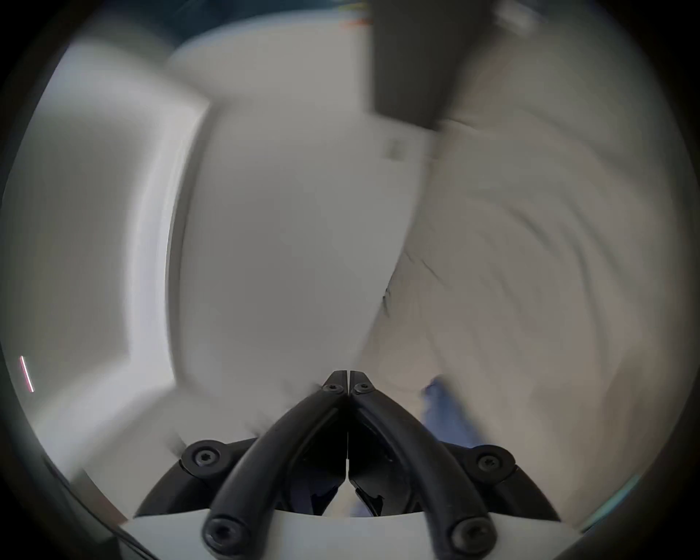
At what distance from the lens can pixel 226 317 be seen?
1602 millimetres

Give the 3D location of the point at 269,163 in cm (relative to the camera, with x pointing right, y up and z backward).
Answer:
(-60.0, 88.0, -131.4)

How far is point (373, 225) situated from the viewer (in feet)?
4.50

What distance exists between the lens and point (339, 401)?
0.258 ft

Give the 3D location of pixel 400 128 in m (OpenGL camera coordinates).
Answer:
(0.359, 1.099, -1.205)

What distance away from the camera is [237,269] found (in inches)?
59.09

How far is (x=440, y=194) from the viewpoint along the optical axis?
87.1cm

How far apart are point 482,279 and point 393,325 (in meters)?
0.65

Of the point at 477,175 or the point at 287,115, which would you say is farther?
the point at 287,115

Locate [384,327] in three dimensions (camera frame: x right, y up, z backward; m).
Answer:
(0.198, -0.274, -1.191)

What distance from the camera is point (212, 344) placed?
1.69 metres

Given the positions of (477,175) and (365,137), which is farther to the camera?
(365,137)

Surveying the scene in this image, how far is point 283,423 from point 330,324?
1514 millimetres

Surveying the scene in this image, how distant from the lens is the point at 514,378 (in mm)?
233

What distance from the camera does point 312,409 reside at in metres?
0.07

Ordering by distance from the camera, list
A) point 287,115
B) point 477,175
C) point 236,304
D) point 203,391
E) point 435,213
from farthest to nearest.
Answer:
point 203,391
point 236,304
point 287,115
point 435,213
point 477,175

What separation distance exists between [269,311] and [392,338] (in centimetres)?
104.0

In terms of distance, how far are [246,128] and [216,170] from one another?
430 mm

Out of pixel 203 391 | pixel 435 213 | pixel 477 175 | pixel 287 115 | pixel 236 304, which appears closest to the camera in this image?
pixel 477 175

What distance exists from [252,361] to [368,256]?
1.40m

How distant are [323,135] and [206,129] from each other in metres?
1.09

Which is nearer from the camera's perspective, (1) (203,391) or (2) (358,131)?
(2) (358,131)

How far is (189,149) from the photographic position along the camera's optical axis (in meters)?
1.14
